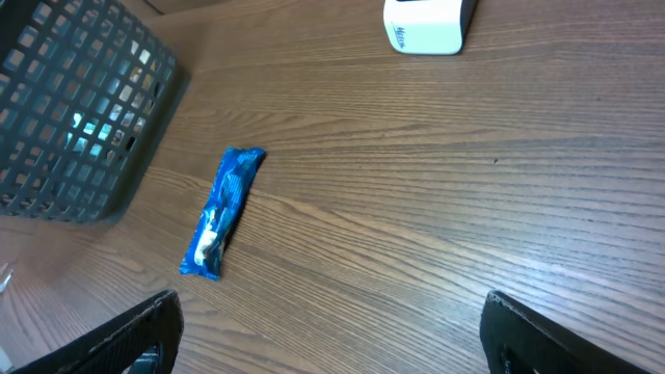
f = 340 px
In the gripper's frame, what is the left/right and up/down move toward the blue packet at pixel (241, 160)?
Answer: Left: 12.6 centimetres and down: 9.4 centimetres.
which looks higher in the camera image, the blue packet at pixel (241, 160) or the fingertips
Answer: The blue packet at pixel (241, 160).
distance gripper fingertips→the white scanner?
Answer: 35.7 centimetres.
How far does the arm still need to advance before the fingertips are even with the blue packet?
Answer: 37.4 centimetres.
